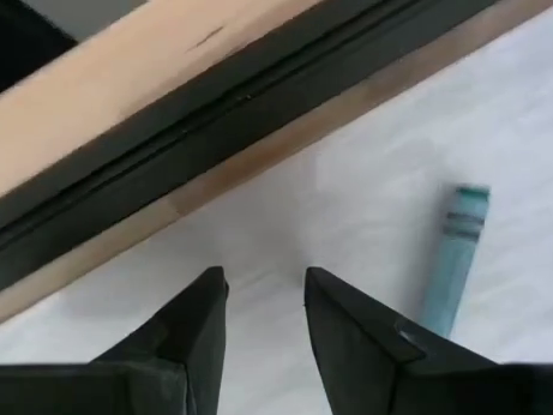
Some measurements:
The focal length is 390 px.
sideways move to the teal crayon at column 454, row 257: 0.05 m to the right
